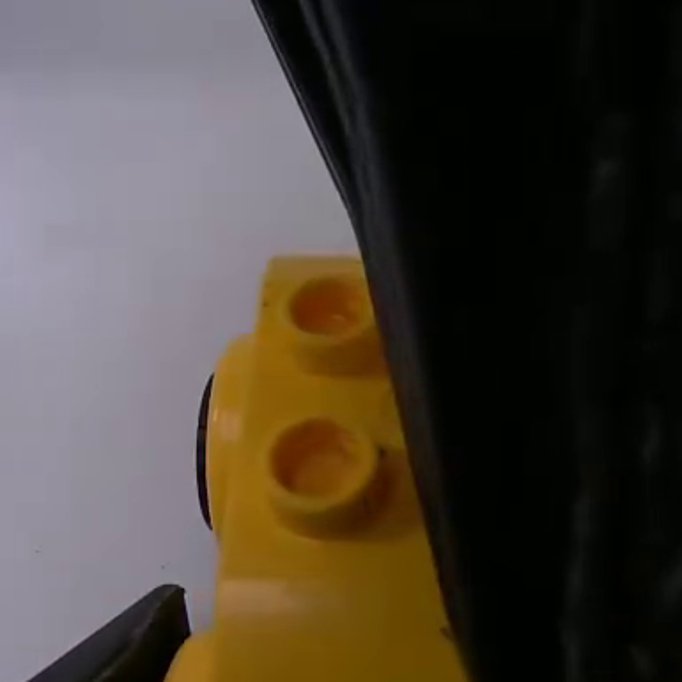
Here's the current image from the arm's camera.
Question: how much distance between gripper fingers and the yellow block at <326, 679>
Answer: The fingertips are 0.036 m from the yellow block at <326, 679>.

